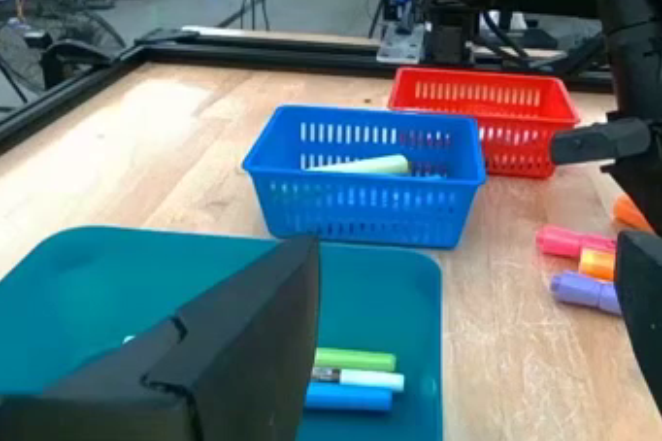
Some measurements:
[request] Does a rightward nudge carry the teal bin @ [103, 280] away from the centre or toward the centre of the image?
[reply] Toward the centre
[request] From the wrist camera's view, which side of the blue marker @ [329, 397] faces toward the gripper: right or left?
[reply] Right
